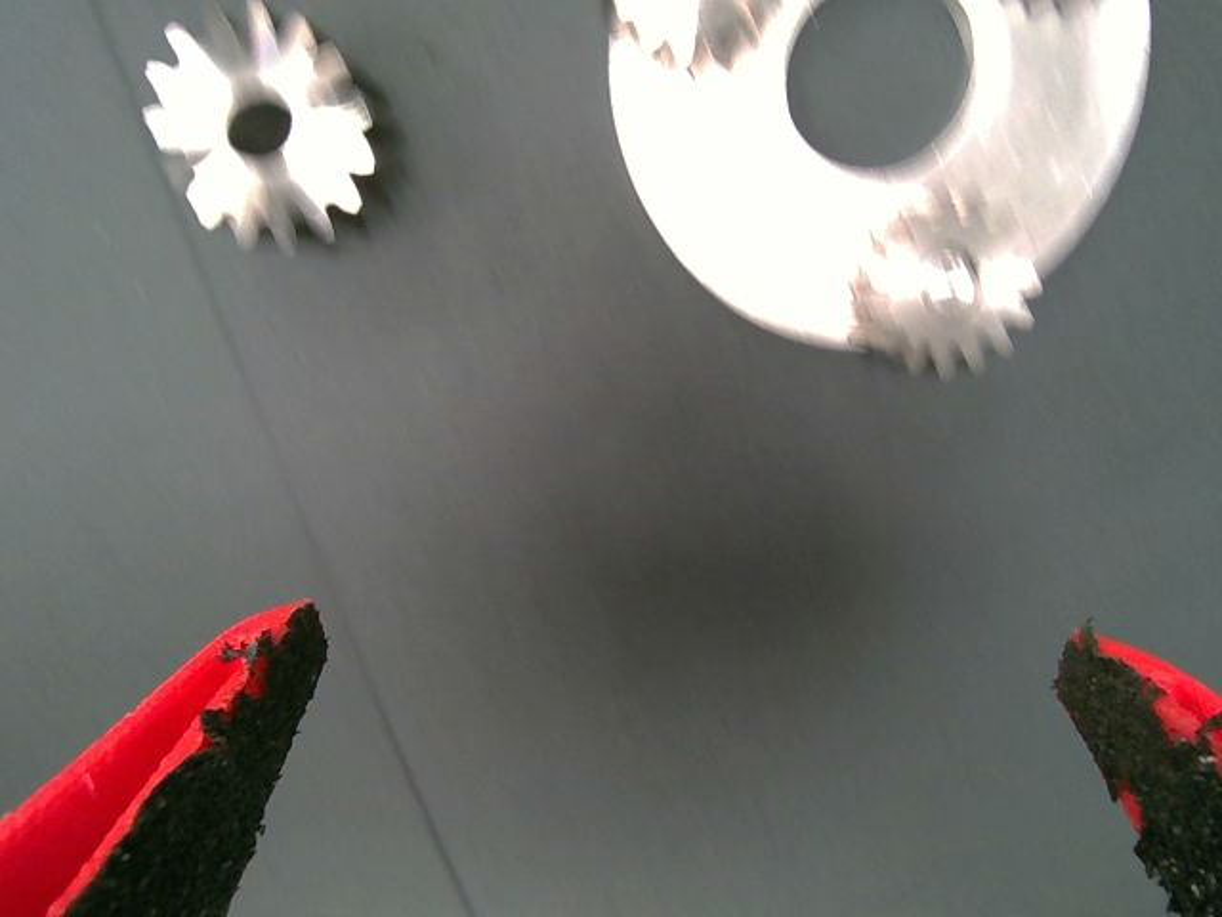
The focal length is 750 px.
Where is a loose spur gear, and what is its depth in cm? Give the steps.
Position in the image: (260, 130)
Opposite edges: (189, 164), (350, 80)
Size in the image = √((350 - 189)² + (164 - 80)²) = 182 px
Real size ≈ 4.3 cm
Distance from the camera = focal length · real size / size in the image = 750 · 4.3 / 182 = 17.7 cm
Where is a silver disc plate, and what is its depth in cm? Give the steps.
Position in the image: (755, 268)
Opposite edges: (631, 173), (1117, 173)
Size in the image = 1117 - 631 = 486 px
Real size ≈ 13.6 cm
Distance from the camera = focal length · real size / size in the image = 750 · 13.6 / 486 = 21.0 cm
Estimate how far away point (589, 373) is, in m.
0.220
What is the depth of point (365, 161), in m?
0.174
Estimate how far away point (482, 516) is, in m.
0.230
